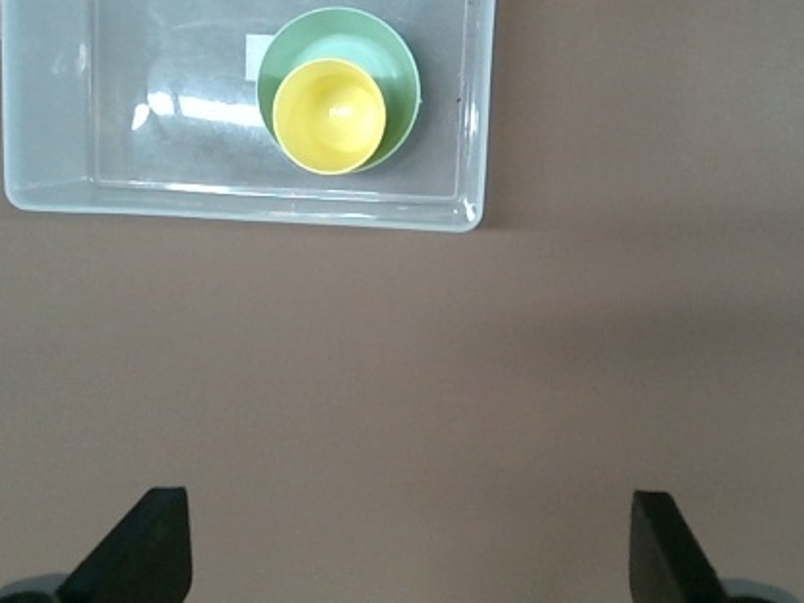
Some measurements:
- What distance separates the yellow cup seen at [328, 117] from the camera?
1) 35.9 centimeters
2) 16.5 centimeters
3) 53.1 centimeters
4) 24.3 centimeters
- 3
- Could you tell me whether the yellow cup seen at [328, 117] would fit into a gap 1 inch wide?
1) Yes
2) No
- 2
